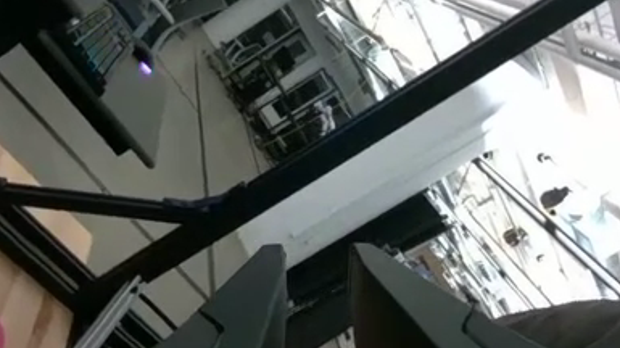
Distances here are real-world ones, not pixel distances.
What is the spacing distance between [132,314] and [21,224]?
0.662ft

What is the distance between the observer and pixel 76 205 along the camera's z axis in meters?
0.618

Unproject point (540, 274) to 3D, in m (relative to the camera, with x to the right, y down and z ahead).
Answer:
(1.999, 0.880, 4.698)

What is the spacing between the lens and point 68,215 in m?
0.785

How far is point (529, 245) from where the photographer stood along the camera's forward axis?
472.1 cm

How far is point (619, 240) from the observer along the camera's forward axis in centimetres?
419.0

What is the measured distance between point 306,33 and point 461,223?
2.407 metres

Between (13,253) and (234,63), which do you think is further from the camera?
(234,63)

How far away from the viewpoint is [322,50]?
5373mm

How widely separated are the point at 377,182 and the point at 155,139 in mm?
3552

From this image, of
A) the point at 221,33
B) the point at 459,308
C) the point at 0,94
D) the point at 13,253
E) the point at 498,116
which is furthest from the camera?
the point at 221,33

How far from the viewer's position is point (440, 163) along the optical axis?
177.90 inches

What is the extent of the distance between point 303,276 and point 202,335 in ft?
16.759

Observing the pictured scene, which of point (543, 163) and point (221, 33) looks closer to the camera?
point (543, 163)

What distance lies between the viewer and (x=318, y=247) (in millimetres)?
4895

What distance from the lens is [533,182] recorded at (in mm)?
4609

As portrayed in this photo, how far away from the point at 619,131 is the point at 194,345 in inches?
165.72

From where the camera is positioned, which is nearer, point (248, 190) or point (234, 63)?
point (248, 190)

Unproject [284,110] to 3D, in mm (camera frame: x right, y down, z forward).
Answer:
(-280, -663, 5444)

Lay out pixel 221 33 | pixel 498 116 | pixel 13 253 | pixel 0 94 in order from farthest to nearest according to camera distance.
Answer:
pixel 221 33 > pixel 498 116 > pixel 0 94 > pixel 13 253

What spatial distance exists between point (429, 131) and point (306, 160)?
12.833 feet

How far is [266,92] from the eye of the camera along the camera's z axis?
540.5cm

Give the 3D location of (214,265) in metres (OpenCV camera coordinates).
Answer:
(-0.723, 0.686, 3.898)
